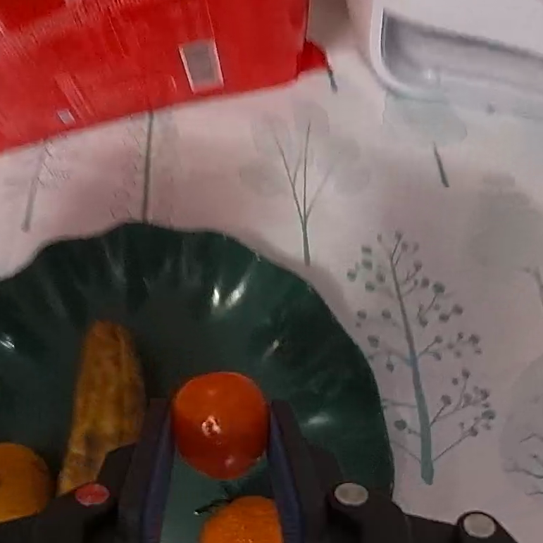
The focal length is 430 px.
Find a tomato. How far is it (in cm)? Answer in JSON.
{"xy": [219, 414], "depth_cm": 10.8}
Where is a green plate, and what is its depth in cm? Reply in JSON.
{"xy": [200, 303], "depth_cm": 21.0}
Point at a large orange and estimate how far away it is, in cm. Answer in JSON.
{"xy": [243, 541], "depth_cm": 14.4}
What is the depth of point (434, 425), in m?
0.18
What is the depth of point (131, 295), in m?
0.22
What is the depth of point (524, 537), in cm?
15.2
